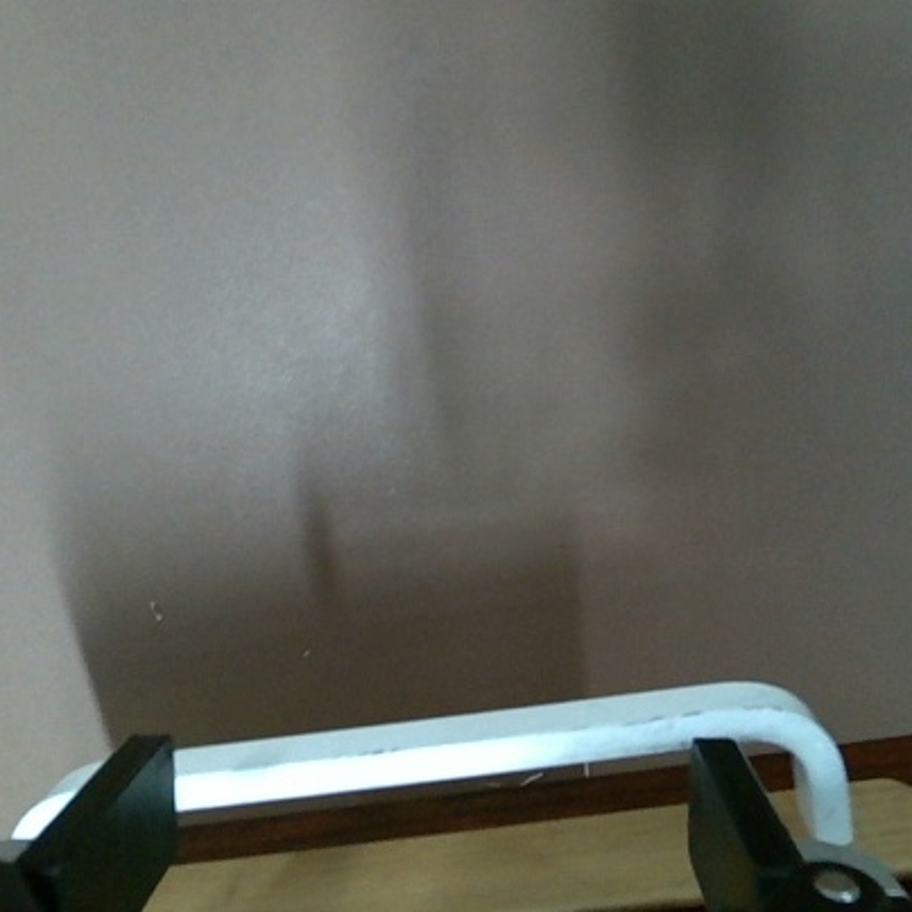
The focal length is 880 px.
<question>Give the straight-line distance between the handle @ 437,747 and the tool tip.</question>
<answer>0.3cm in a straight line.</answer>
